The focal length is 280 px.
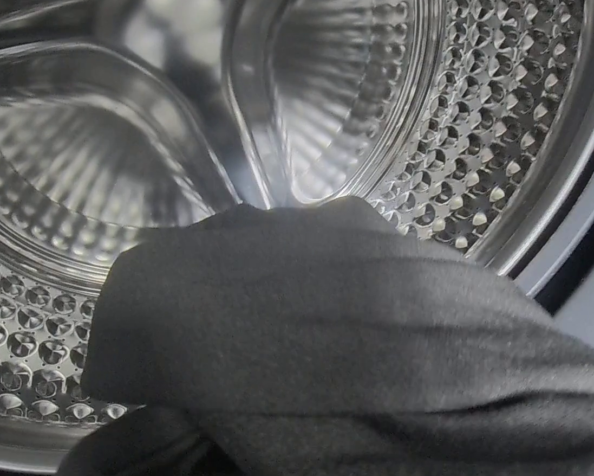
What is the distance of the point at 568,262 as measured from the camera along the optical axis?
85mm

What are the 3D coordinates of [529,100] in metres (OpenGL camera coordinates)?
(0.184, 0.123, -0.175)

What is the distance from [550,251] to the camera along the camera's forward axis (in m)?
0.093

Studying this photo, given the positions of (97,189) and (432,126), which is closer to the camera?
(97,189)

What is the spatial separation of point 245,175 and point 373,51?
0.661 ft

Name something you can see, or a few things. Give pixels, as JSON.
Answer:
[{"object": "studded steel drum", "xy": [34, 140]}]

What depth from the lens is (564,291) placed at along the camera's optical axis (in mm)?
84

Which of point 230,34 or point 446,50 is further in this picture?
point 446,50

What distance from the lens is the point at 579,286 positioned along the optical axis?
7.9cm

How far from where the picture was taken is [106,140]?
0.717ft

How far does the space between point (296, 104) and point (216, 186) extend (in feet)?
0.354

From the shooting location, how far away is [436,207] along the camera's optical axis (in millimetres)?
255

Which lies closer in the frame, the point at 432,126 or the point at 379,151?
the point at 432,126

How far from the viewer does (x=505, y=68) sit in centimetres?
19.1

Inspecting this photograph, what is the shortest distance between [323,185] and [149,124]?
192mm

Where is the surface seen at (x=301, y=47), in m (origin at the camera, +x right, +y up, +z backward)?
(0.000, 0.173, -0.235)

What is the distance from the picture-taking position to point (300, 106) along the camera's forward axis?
26.5cm
